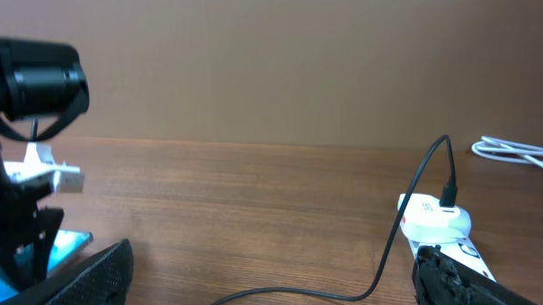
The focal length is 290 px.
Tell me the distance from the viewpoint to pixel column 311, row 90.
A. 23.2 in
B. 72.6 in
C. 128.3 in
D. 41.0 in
A

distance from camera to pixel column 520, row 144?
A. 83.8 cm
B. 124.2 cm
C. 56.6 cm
C

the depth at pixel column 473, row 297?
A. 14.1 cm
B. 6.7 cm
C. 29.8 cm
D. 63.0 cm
B

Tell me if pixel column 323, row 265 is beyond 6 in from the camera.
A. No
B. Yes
B

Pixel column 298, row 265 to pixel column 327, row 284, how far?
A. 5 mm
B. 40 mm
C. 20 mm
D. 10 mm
B

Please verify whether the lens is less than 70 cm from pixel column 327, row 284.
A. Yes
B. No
A

